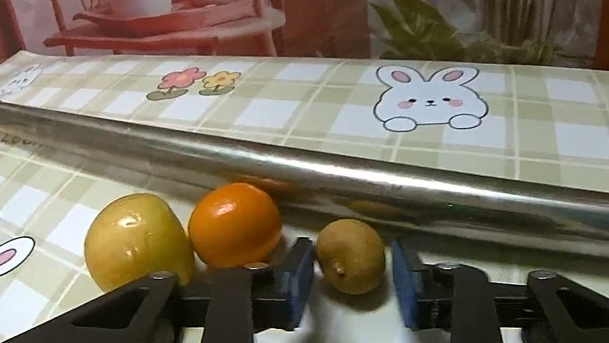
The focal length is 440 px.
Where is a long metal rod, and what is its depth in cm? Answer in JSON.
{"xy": [445, 204], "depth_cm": 16.4}
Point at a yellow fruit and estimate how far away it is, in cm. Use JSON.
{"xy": [135, 237], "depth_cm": 14.3}
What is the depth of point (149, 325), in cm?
6.5
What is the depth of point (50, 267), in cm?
17.9
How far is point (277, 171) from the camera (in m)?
0.18
